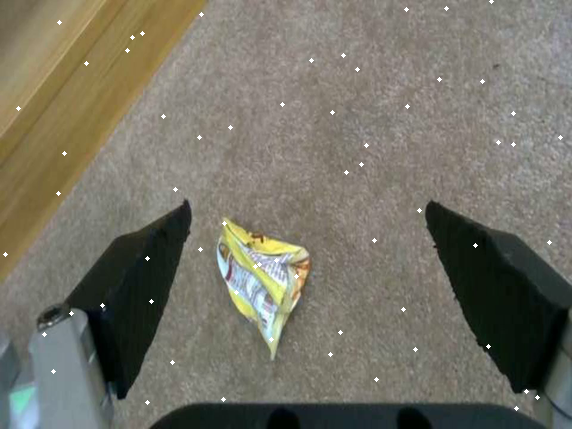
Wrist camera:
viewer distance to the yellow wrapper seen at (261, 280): 25.8 centimetres
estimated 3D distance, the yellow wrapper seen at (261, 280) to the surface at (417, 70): 21.9 centimetres
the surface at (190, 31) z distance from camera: 44.7 centimetres
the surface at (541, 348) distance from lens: 7.2 centimetres
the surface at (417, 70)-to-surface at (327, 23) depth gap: 6.3 centimetres
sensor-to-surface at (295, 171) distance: 30.2 centimetres
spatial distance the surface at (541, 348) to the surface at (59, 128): 49.9 centimetres
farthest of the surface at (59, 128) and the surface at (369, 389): The surface at (59, 128)
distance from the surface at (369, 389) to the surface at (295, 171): 16.6 centimetres
